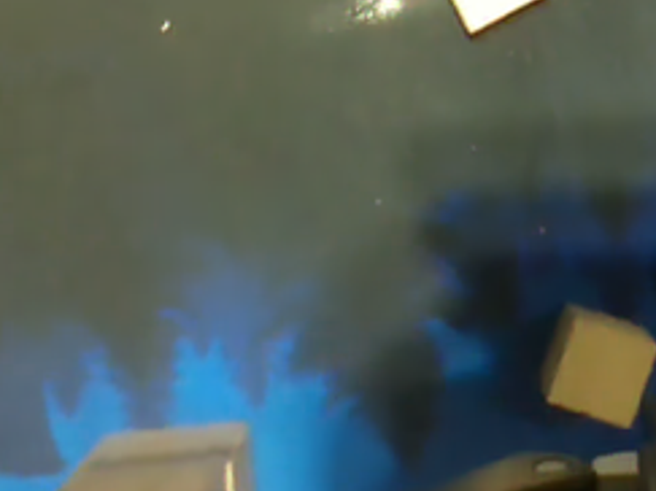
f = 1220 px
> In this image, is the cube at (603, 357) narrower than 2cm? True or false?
False.
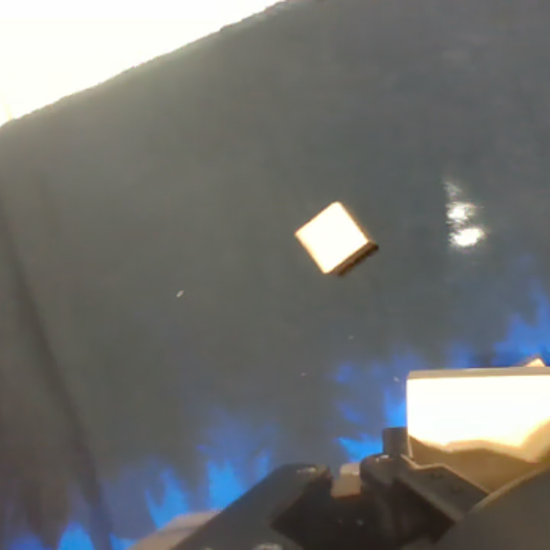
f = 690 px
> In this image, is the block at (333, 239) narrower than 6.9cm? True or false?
True.
